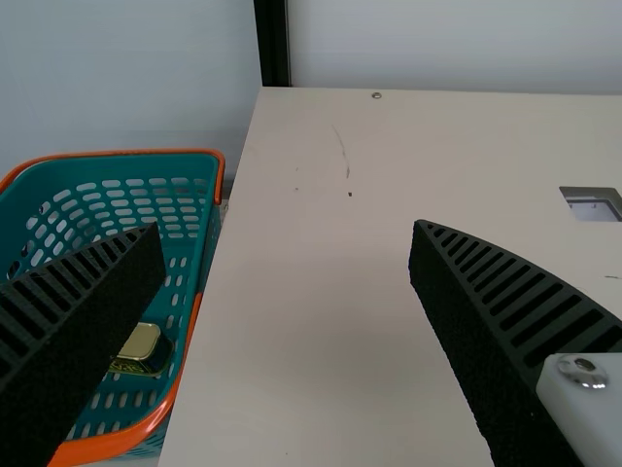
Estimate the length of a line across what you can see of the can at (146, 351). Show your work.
Actual span ≈ 6.9 cm
Endpoints: (132, 373), (161, 331)
Span in pixels = √((161 − 132)² + (373 − 331)²) = 51 px
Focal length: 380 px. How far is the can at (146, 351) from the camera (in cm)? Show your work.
Distance from the camera = focal length × actual span ÷ span in pixels = 380 × 6.9 ÷ 51 = 51.4 cm
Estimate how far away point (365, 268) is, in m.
0.347
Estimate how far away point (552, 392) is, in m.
0.062
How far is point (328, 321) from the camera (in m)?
0.311
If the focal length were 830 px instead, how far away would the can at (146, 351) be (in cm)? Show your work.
Distance from the camera = focal length × actual span ÷ span in pixels = 830 × 6.9 ÷ 51 = 112.3 cm
